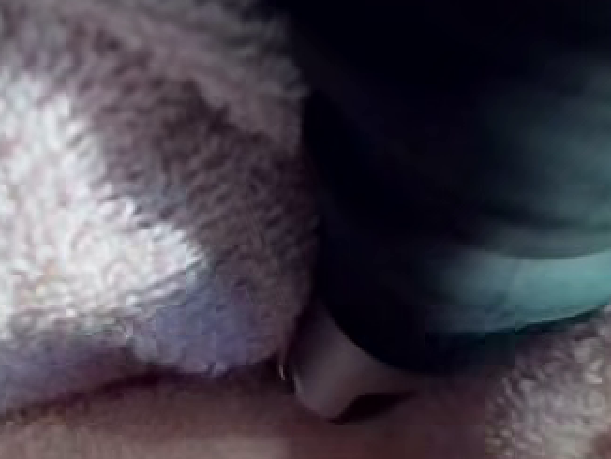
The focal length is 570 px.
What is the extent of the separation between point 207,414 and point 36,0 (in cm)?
6.0

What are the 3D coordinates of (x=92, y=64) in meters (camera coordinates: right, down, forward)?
(-0.028, -0.021, 0.078)

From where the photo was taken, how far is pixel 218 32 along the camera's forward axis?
7.6cm

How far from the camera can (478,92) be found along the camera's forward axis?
0.066 meters

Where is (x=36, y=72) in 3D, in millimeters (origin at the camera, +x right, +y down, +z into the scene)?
(-35, -20, 76)

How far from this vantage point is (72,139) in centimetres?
7.7

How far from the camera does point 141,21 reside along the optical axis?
2.96 inches

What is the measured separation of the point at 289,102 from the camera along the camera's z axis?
7.6 cm

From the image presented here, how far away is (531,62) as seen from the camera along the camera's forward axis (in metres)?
0.062

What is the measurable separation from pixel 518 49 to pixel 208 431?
2.56 inches

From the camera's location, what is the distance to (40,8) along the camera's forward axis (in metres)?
0.076

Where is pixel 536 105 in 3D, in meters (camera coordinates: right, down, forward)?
(0.026, -0.014, 0.064)

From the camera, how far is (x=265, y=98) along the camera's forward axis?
0.251ft

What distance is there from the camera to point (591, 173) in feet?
0.220
